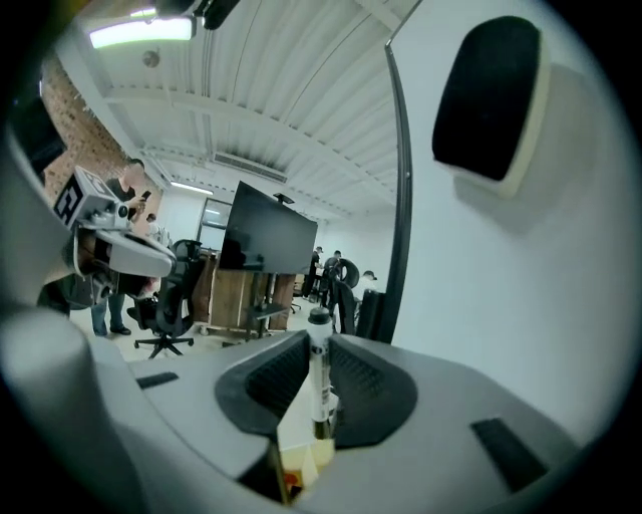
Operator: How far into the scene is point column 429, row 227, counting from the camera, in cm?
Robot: 9.5cm.
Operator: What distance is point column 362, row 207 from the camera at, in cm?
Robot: 416.6cm.
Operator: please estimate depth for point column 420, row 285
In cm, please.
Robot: 9.5cm.
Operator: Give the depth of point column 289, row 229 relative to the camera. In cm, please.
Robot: 163.1cm.
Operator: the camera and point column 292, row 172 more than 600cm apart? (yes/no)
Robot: No.
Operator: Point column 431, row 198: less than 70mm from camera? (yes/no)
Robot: No.
